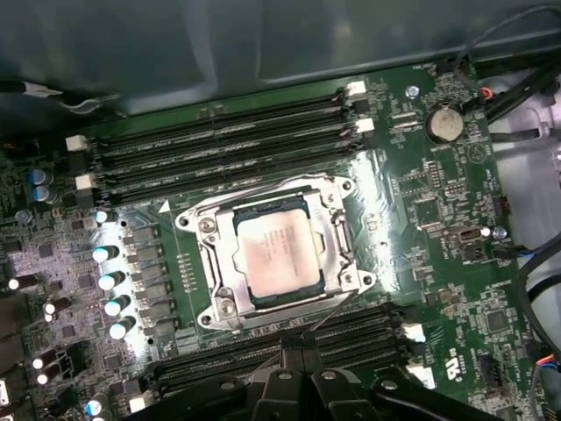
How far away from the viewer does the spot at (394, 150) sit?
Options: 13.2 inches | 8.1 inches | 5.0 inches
8.1 inches
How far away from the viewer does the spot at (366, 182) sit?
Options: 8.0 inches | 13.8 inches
8.0 inches
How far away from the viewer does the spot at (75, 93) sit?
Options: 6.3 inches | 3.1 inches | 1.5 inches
6.3 inches
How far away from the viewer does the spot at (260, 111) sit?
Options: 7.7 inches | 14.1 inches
7.7 inches
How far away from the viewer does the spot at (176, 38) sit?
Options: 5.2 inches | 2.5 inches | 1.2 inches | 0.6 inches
5.2 inches
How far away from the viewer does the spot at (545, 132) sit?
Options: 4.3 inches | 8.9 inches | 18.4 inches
8.9 inches
